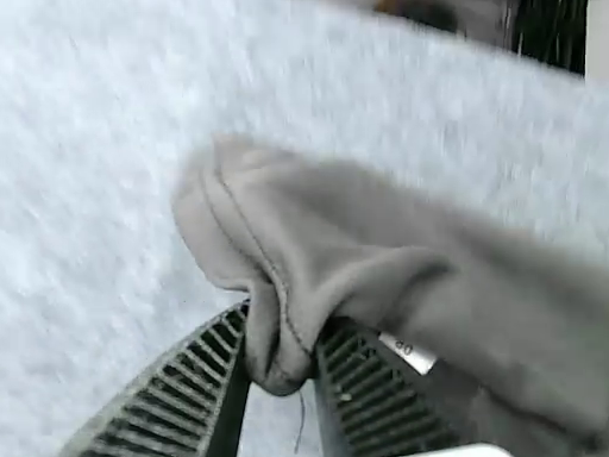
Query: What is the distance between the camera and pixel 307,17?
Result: It's 36.8 centimeters away.
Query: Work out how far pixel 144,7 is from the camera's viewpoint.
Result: I'd estimate 36.0 centimeters.
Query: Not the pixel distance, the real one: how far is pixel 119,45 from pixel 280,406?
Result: Around 24.6 centimeters.
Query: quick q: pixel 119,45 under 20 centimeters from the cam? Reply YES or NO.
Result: NO
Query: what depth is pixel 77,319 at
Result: Depth: 30.4 centimeters.
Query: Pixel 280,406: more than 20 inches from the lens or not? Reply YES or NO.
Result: NO
